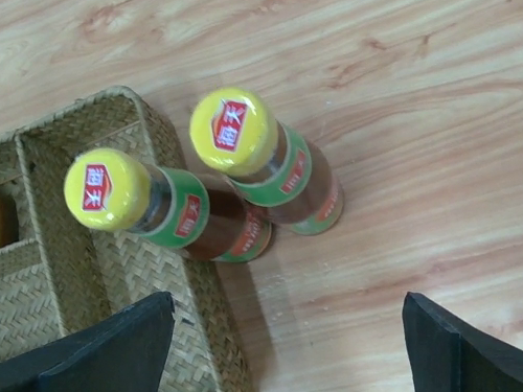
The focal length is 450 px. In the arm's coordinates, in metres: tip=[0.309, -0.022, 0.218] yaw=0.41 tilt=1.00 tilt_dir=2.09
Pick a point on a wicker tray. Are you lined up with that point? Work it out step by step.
Wicker tray: at (58, 281)
Where the gripper would land, going straight down: (343, 299)
Offset right in the image ≈ -0.203 m
Offset up in the image ≈ 0.013 m
Image right, in the arm's axes = (cos(yaw), sin(yaw)) = (cos(0.41), sin(0.41)) = (0.917, 0.399)
Image up, in the arm's axes = (-sin(yaw), cos(yaw)) = (-0.399, 0.917)
Move = offset right × image right + offset up × image up = -0.203 × (0.917, 0.399) + 0.013 × (-0.399, 0.917) = (-0.191, -0.069) m
Target = tip + move = (0.309, -0.022) + (-0.191, -0.069) = (0.118, -0.091) m
Distance to move = √((-0.191)² + (-0.069)²) = 0.203 m
Lined up (within 0.02 m)? 0.203 ≥ 0.02, so no
